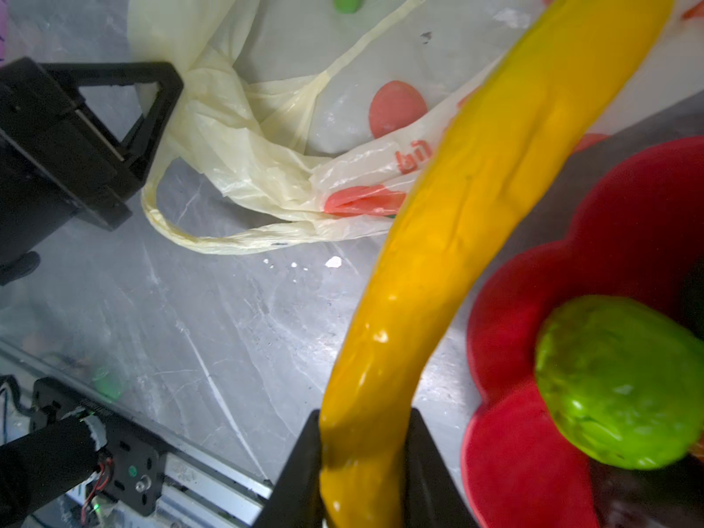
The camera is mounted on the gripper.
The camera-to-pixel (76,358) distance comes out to 14 inches.
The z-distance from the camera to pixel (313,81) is 9 inches.
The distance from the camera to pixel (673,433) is 5 inches.
